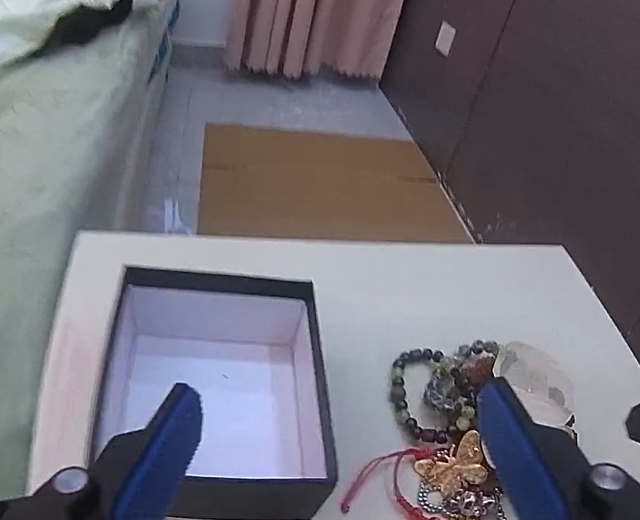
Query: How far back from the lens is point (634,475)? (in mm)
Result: 254 mm
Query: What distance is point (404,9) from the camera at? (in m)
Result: 1.568 m
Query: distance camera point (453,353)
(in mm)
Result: 316 mm
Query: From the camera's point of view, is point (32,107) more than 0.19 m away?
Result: yes
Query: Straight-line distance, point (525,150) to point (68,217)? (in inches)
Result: 37.3 in
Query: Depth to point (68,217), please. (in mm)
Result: 355 mm
